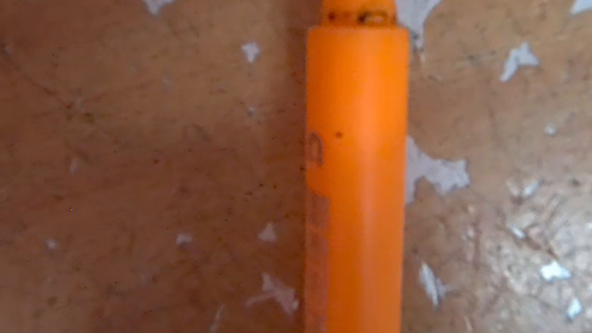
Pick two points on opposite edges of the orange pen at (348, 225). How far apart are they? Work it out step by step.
Actual size ≈ 1.4 cm
Edges: (306, 224), (403, 227)
Apparent size = √((403 - 306)² + (227 - 224)²) = 97 px
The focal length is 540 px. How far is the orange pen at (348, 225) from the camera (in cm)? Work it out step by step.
Distance from the camera = focal length × actual size / apparent size = 540 × 1.4 / 97 = 7.8 cm
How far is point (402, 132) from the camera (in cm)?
7.9
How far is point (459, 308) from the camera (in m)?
0.097
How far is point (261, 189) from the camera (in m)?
0.093
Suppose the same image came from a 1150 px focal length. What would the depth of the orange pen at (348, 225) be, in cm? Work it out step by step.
Distance from the camera = focal length × actual size / apparent size = 1150 × 1.4 / 97 = 16.6 cm
